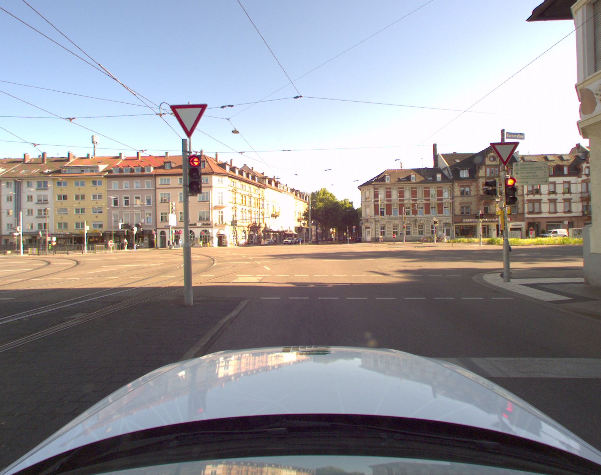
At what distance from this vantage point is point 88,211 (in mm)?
58617

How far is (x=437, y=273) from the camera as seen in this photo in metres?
11.0

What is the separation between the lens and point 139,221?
192 ft

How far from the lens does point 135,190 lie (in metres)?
58.4

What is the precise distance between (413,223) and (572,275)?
4991 centimetres

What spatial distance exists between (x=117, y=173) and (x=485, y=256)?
6388cm

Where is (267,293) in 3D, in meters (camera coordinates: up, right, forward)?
(-1.43, -0.87, 7.74)

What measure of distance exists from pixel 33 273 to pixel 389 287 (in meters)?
15.0

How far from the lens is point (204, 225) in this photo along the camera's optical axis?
191ft

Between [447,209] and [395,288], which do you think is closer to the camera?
[395,288]

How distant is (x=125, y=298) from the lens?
23.1 ft

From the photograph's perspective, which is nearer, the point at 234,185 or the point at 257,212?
the point at 234,185

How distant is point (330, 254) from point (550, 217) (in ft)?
189

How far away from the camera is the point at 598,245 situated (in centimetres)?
738

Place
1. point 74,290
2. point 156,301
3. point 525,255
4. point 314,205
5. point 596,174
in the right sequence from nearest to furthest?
point 156,301, point 596,174, point 74,290, point 525,255, point 314,205

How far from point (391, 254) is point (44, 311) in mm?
18511

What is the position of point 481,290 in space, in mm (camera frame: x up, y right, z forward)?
(-1386, 4861, 7905)

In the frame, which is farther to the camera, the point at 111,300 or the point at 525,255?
the point at 525,255

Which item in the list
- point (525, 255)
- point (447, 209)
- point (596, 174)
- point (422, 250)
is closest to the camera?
point (596, 174)

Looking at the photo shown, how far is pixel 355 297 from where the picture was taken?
7.19 meters

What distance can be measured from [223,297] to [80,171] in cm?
6860

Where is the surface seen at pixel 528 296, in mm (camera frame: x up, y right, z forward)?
(-1393, 5497, 7103)

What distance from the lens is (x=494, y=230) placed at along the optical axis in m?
56.2
